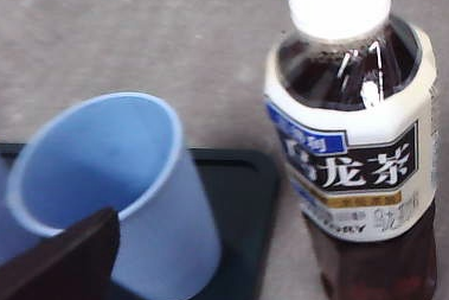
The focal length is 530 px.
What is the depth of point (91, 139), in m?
0.288
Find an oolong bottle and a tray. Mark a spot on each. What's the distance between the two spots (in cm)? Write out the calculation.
Oolong bottle: pixel (360, 135), depth ≈ 16.5 cm
Tray: pixel (229, 287), depth ≈ 30.4 cm
Offset in the image plane ≈ 11.4 cm
Depth offset = 30.4 - 16.5 = 13.9 cm
Distance = √(offset in the image plane² + depth offset²) = √(11.4² + 13.9²) = 18.0 cm
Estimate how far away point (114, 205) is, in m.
0.310
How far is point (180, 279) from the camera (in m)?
0.286
